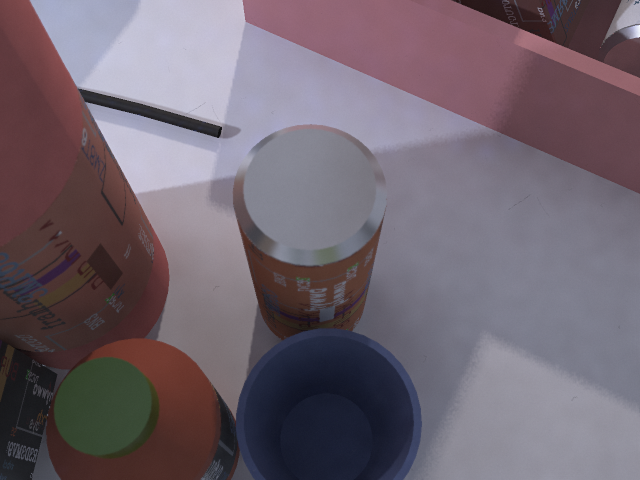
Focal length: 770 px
| camera range to the surface at <231, 468> (millimetres) | 342 |
| camera proximity the surface at <365, 243> vs the cup at <328, 411> | surface at <365, 243> |
| true distance the surface at <365, 243> to the can at <310, 226> (millimetres) | 19 |
| camera distance the surface at <523, 297> minus the bottle at <140, 418> (millimetres) | 150 |
